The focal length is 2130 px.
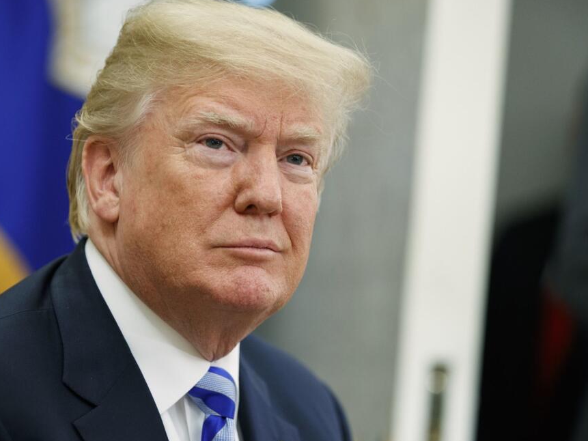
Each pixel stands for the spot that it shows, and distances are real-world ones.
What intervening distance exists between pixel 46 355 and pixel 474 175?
16.6ft

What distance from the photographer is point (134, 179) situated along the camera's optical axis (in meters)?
3.14

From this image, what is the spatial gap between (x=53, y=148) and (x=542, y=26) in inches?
125

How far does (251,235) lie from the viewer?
3.04 meters

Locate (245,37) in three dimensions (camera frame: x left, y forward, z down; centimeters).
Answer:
(7, 308, -26)

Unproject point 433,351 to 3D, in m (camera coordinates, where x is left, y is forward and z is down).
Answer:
(-0.51, 7.77, 0.48)

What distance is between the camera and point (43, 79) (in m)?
6.75

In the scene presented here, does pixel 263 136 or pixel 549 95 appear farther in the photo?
pixel 549 95

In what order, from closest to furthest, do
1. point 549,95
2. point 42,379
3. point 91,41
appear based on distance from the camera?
point 42,379, point 91,41, point 549,95

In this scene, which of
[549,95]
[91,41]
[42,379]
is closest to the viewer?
[42,379]

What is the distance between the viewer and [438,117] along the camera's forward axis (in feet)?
25.5

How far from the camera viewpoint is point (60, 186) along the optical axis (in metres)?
6.78

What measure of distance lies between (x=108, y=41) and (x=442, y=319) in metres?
1.76

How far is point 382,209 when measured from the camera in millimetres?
7841

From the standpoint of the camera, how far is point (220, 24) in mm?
3135

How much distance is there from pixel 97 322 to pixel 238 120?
1.20 feet

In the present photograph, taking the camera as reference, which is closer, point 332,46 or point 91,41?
point 332,46

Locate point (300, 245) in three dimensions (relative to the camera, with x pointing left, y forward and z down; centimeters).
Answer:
(-1, 322, 4)

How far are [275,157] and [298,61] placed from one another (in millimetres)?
145

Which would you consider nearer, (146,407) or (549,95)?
(146,407)

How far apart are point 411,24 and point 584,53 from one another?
1908mm

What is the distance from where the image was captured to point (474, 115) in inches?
310

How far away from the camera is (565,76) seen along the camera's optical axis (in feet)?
30.9
